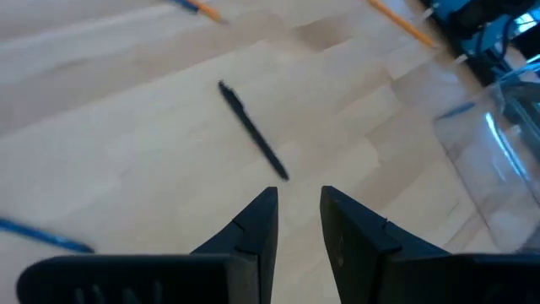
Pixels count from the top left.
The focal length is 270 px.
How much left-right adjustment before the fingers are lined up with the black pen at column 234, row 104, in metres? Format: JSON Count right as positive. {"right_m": -0.057}
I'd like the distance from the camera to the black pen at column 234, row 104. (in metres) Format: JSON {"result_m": 0.335}
